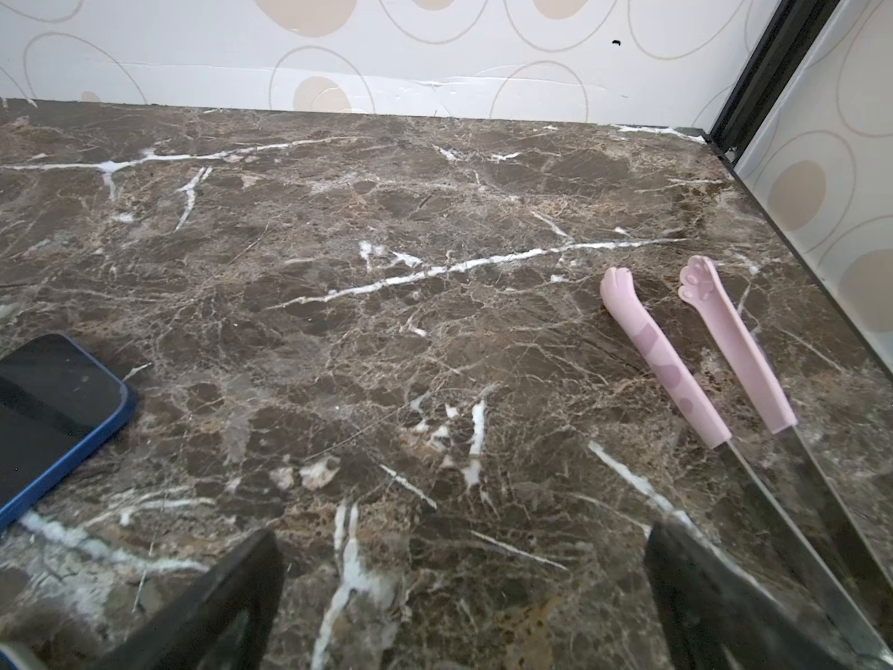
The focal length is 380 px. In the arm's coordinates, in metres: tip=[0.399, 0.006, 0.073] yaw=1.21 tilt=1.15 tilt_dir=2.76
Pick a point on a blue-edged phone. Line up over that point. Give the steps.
Blue-edged phone: pixel (42, 393)
Going straight down, the gripper lands at: (455, 583)
Gap right in the image ≈ -0.183 m
Gap up in the image ≈ 0.066 m
Image right, in the arm's axes = (cos(yaw), sin(yaw)) = (cos(1.21), sin(1.21)) = (0.353, 0.936)
Image up, in the arm's axes = (-sin(yaw), cos(yaw)) = (-0.936, 0.353)
Move = gap right * image right + gap up * image up = -0.183 * (0.353, 0.936) + 0.066 * (-0.936, 0.353) = (-0.126, -0.148) m
Goal = tip + move = (0.399, 0.006) + (-0.126, -0.148) = (0.273, -0.142) m
Length of the move = sqrt((-0.126)^2 + (-0.148)^2) = 0.194 m
Lined up before the move (within 0.02 m)? 0.194 >= 0.02, so no
